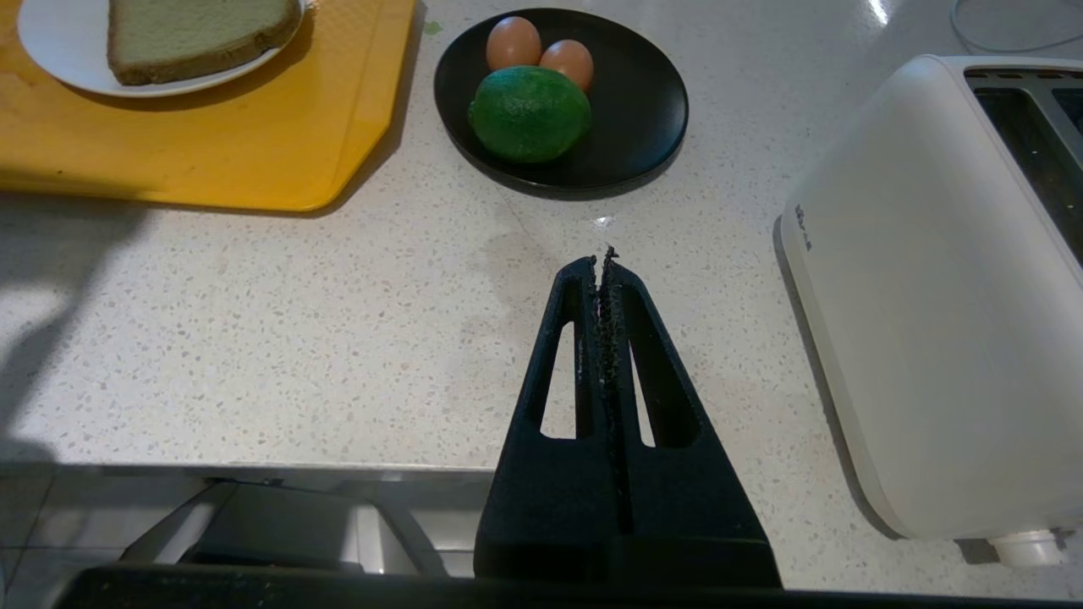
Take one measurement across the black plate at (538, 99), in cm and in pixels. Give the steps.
Actual size ≈ 19.9 cm
Endpoints: (436, 99), (687, 99)
Apparent size = 687 - 436 = 251 px
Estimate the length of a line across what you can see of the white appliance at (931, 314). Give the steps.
Actual size ≈ 23.4 cm
Endpoints: (931, 56), (931, 537)
Apparent size = 537 - 56 = 481 px
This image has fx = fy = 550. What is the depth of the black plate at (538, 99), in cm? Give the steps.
Distance = focal length * actual size / apparent size = 550 * 19.9 / 251 = 43.6 cm
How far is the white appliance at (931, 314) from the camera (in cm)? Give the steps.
Distance = focal length * actual size / apparent size = 550 * 23.4 / 481 = 26.8 cm
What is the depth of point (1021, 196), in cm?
22.2
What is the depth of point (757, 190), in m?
0.427
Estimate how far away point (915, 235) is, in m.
0.265
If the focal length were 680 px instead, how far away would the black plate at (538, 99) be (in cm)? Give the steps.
Distance = focal length * actual size / apparent size = 680 * 19.9 / 251 = 53.9 cm
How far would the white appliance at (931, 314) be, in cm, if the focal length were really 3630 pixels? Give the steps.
Distance = focal length * actual size / apparent size = 3630 * 23.4 / 481 = 176.6 cm
